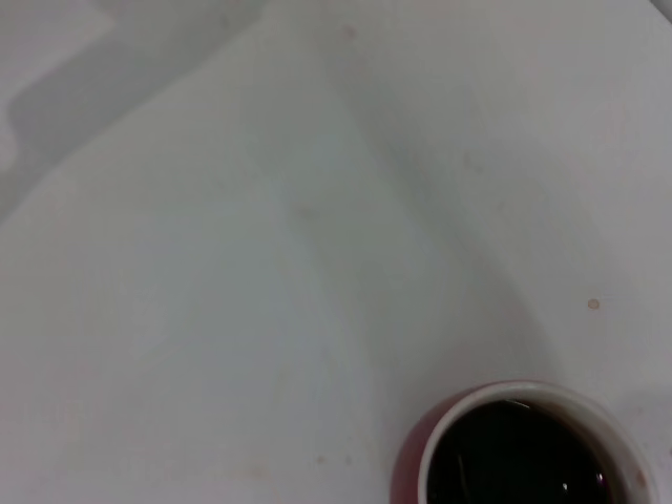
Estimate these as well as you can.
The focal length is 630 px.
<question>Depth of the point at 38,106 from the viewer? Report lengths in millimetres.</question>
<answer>376 millimetres</answer>
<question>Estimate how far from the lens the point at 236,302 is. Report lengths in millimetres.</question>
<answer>326 millimetres</answer>
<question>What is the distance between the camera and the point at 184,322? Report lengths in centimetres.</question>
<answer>32.3 centimetres</answer>
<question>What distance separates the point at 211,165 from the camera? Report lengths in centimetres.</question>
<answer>35.8 centimetres</answer>
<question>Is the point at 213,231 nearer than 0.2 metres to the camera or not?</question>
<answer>No</answer>
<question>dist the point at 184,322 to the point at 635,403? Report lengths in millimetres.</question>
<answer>223 millimetres</answer>
